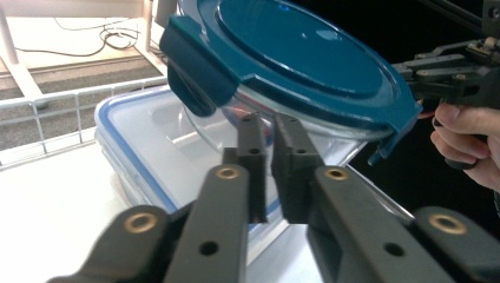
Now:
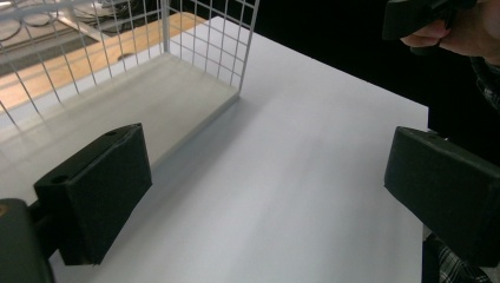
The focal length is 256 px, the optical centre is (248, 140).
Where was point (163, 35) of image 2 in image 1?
hidden
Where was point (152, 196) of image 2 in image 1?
out of view
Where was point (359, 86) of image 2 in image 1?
hidden
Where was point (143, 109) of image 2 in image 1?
hidden
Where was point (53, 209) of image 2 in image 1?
on the gripper
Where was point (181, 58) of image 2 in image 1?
hidden
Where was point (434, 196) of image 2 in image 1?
on the gripper
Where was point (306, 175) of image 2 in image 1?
out of view
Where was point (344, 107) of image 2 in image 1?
hidden
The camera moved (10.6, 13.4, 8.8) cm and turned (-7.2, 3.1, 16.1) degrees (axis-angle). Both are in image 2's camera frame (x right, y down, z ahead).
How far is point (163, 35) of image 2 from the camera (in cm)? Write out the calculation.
In image 1: hidden, so can't triangulate
Depth by eye ~ 41.9 cm
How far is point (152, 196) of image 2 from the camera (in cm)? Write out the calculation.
In image 1: out of view, so can't triangulate
Depth by eye ~ 27.1 cm
